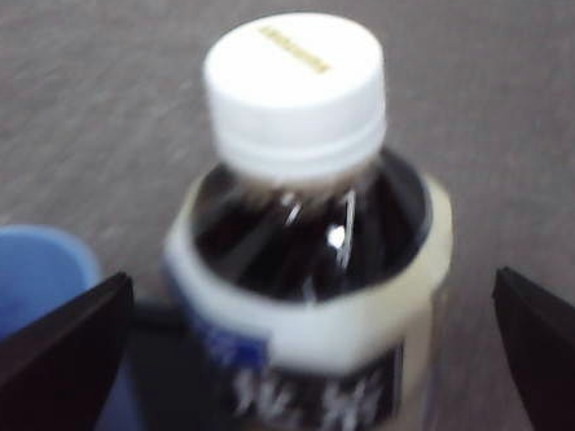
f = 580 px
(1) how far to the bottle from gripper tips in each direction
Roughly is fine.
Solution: left 0.00 m / up 0.02 m / back 0.01 m
